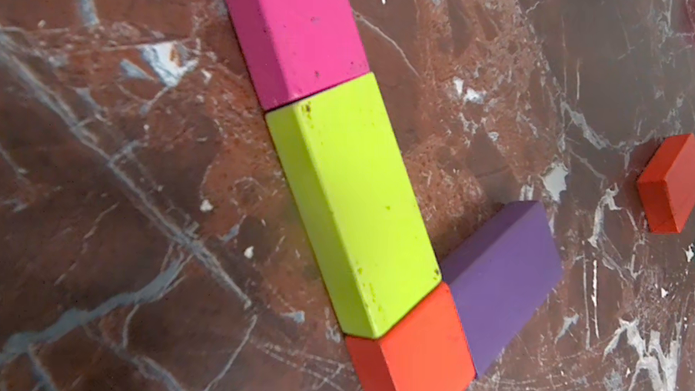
How wide does the hand have to open to take the lime green block seen at (334, 130)? Report lengths in metres. No need to be exact. Tell me briefly.
Best guess: 0.03 metres.
Need depth of the purple block seen at (503, 272) from the camera. Report lengths in metres. No need to be exact. Tell me briefly.
It's 0.17 metres away.
Give the true size of the lime green block seen at (334, 130) along its longest axis. Report lengths in metres. No need to be exact. Tell me briefly.
Probably 0.06 metres.
Report the depth value at the lime green block seen at (334, 130). Report lengths in metres. No need to be exact. Tell me briefly.
Close to 0.13 metres.
